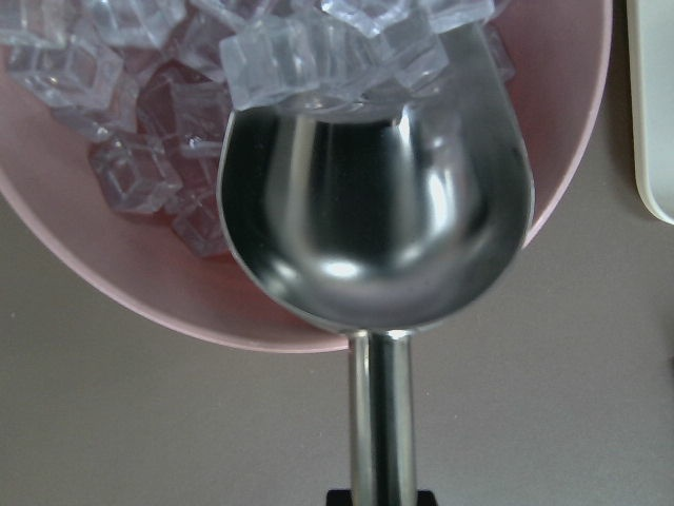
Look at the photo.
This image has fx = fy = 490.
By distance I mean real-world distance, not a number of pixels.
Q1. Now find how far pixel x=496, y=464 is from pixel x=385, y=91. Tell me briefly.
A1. Pixel x=385, y=91 and pixel x=496, y=464 sit about 237mm from each other.

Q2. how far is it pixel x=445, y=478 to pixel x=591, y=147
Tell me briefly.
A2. The estimated distance from pixel x=591, y=147 to pixel x=445, y=478 is 208mm.

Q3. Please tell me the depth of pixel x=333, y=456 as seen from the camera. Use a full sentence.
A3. From where the picture was taken, pixel x=333, y=456 is about 270mm away.

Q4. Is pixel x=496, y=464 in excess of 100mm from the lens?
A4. Yes.

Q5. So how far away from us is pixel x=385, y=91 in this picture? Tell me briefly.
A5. Measured from the camera, pixel x=385, y=91 is 159mm away.

